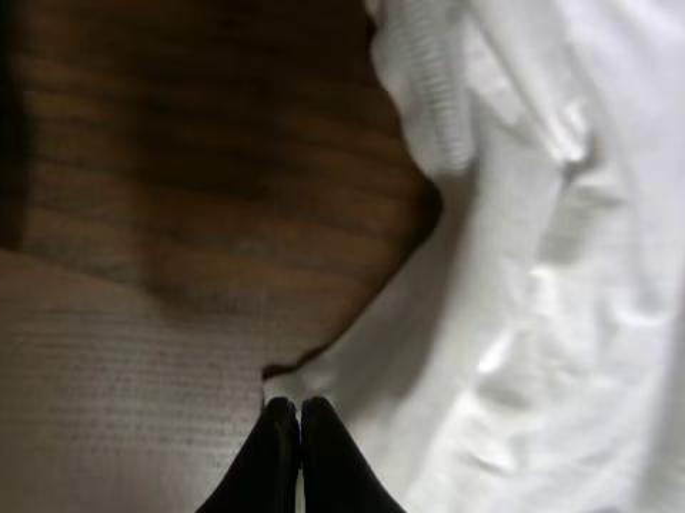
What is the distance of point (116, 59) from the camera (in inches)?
5.00

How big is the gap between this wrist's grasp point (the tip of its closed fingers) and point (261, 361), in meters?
0.06

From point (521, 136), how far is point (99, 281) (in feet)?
0.48

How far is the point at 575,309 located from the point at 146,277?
0.505ft

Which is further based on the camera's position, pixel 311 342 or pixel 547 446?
pixel 547 446

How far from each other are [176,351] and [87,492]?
0.06 m

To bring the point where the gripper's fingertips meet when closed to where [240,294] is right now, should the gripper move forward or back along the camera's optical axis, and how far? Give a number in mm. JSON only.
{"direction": "forward", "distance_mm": 53}

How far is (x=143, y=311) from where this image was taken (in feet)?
0.46

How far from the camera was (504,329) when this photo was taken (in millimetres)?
162

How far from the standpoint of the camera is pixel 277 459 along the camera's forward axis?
0.07 meters

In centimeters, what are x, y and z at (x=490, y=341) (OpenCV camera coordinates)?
(4.7, 2.7, 15.4)

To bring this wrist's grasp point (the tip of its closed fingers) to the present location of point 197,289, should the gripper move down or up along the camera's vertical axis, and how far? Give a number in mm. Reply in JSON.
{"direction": "up", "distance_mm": 23}

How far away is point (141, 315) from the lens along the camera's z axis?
14.0 centimetres

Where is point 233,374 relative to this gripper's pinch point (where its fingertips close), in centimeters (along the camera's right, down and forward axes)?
(-2.7, 0.5, 5.6)

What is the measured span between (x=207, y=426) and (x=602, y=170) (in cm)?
16.5

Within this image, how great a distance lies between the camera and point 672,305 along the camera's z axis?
0.632 feet

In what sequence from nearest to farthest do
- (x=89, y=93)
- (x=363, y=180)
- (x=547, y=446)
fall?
(x=89, y=93) → (x=363, y=180) → (x=547, y=446)

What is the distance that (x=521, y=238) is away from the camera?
0.531ft

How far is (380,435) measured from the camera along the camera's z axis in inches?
5.52

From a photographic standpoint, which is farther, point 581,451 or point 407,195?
point 581,451

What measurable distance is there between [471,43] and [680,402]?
0.555 ft

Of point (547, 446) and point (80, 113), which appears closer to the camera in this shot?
point (80, 113)

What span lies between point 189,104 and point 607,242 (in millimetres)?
155

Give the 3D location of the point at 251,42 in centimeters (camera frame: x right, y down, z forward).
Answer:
(-2.7, -6.4, 13.6)

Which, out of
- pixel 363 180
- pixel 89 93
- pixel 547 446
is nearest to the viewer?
pixel 89 93

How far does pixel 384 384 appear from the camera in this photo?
139mm

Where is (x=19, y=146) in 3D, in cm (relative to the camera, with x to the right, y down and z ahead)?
(-9.2, -3.2, 12.4)
